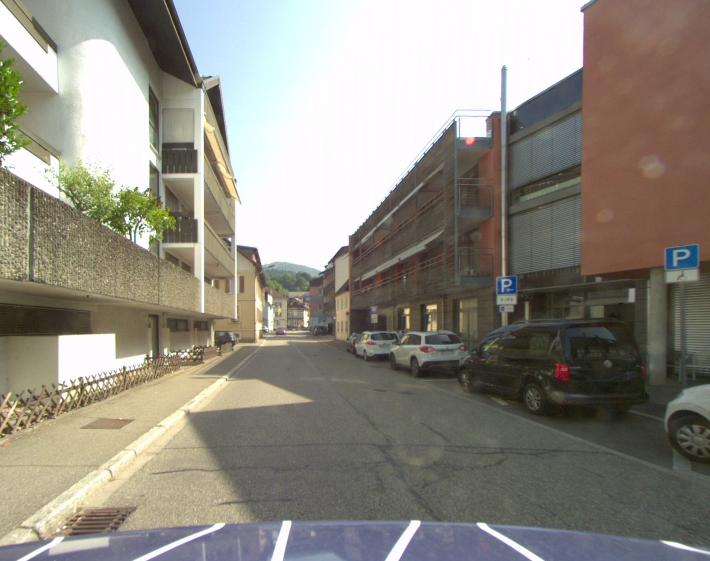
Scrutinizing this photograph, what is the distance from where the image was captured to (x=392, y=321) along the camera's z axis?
29.6m

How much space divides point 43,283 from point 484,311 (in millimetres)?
16637

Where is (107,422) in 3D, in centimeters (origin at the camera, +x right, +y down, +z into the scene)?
(-425, 241, 566)

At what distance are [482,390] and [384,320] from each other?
93.1 ft

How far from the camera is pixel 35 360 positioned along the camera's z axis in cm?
583

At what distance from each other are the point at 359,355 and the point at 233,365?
27.8ft

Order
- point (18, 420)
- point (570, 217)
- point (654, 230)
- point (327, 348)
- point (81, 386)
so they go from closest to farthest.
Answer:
point (18, 420)
point (81, 386)
point (654, 230)
point (570, 217)
point (327, 348)

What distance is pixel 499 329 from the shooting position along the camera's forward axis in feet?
56.0

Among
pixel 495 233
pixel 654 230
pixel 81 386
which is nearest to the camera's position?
pixel 81 386

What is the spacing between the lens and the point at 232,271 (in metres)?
22.7

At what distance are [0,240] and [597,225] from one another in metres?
13.4

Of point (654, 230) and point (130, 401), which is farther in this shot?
point (654, 230)

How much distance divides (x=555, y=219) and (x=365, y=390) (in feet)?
33.9

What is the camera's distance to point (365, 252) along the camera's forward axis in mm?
38365

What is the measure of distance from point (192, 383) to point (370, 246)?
28.3m

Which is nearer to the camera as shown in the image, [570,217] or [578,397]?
[578,397]

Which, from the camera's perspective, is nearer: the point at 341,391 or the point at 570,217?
the point at 341,391

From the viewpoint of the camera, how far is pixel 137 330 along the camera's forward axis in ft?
37.2

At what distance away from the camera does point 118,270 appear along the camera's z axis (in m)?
7.20

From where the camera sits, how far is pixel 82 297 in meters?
5.75

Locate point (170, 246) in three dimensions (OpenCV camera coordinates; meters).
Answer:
(-7.26, -1.37, 14.18)

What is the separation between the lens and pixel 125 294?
24.2 feet

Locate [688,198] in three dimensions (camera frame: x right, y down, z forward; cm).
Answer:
(738, -173, 1050)
